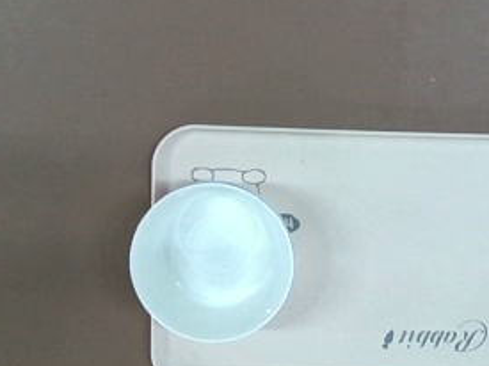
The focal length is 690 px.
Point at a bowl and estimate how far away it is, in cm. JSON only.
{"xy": [210, 258], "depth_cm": 54.3}
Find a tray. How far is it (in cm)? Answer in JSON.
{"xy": [436, 237], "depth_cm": 56.0}
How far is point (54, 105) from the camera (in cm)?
54.5
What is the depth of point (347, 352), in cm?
57.0
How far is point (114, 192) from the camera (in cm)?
55.3
